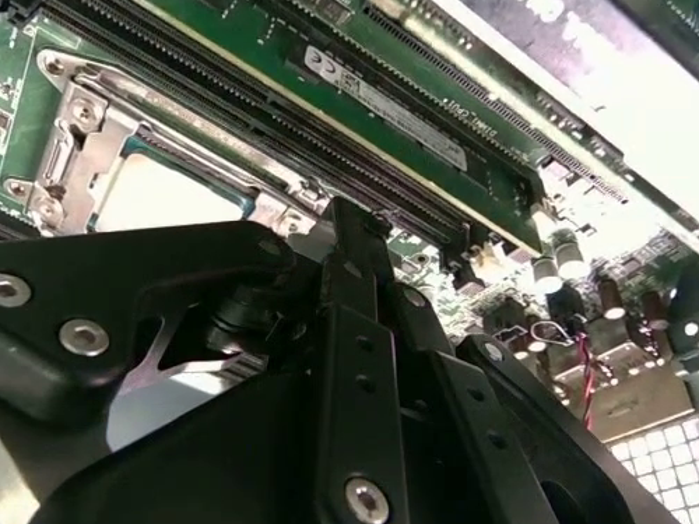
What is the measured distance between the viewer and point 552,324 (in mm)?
201

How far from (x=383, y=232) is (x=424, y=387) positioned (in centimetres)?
5.9

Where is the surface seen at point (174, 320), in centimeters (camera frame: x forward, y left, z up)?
(9.3, 3.0, -1.0)

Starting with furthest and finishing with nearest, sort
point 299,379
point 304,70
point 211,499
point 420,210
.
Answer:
point 420,210 → point 304,70 → point 299,379 → point 211,499

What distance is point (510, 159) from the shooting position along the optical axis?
15.6 centimetres

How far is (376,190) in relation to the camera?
16.6 cm

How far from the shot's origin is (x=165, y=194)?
16.7cm

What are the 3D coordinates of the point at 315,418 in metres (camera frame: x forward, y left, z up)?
(0.073, 0.005, -0.021)

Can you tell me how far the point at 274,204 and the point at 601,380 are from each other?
5.26 inches

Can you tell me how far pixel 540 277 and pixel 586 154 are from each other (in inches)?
4.56

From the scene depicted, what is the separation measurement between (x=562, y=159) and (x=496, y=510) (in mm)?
100

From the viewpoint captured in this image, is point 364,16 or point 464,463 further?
point 364,16

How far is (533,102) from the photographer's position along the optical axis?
6.9 centimetres

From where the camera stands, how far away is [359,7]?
124 mm

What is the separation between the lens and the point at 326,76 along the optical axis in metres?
0.121

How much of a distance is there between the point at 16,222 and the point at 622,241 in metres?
0.205

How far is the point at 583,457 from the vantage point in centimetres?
9.8

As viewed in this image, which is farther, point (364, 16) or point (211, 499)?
point (364, 16)

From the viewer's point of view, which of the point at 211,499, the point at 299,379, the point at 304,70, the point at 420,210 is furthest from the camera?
the point at 420,210

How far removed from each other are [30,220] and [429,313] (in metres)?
0.152

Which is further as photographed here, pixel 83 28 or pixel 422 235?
pixel 422 235

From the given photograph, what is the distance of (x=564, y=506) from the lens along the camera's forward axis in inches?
3.71

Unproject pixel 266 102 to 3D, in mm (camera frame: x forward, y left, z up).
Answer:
(144, 22, 42)
